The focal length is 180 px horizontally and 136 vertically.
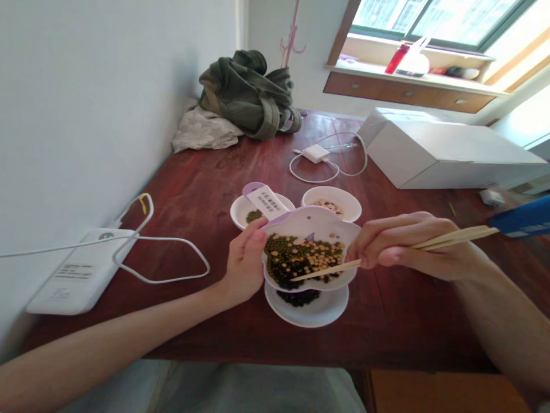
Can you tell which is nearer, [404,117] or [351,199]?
[351,199]

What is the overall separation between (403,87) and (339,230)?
6.591 feet

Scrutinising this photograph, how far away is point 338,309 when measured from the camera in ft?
0.801

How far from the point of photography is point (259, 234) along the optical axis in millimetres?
208

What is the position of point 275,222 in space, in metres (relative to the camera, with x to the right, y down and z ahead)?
(0.001, 0.025, 0.220)

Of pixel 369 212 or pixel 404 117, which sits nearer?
pixel 369 212

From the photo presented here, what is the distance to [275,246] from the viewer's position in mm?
254

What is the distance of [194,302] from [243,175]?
1.152ft

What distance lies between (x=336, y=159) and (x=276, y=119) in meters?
0.232

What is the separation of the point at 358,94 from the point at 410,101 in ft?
1.601

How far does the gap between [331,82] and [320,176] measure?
1.567 meters

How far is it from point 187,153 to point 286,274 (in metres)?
0.473

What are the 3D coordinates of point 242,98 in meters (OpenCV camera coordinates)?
(-0.096, -0.433, 0.535)

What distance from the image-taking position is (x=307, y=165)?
52.6 centimetres

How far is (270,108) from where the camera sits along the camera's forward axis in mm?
507

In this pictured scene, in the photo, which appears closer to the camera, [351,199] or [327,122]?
[351,199]

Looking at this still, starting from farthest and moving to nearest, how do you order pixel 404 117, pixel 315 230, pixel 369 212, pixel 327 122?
pixel 327 122 → pixel 404 117 → pixel 369 212 → pixel 315 230

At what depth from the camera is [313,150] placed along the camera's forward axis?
511 millimetres

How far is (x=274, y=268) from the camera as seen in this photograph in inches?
9.72

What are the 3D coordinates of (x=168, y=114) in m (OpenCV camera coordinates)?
(-0.268, -0.309, 0.447)

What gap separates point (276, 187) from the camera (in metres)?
0.453

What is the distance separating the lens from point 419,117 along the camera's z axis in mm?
561

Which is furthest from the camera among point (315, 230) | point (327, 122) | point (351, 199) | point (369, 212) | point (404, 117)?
point (327, 122)
